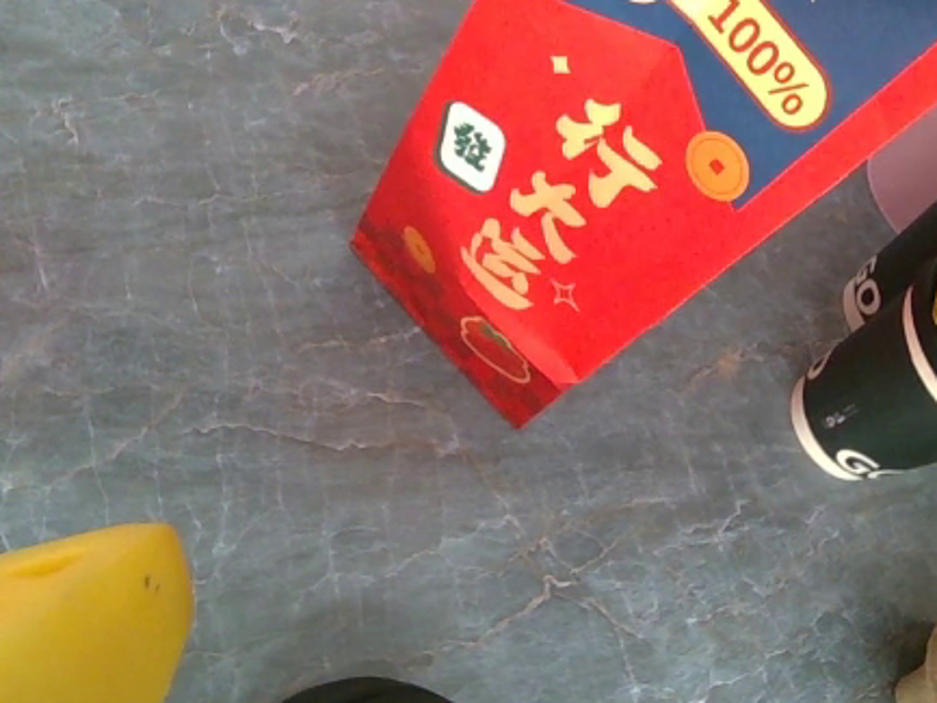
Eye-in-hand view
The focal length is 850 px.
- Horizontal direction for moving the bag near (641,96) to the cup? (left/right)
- Right
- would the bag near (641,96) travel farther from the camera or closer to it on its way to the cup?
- Farther
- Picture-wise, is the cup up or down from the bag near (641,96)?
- Down
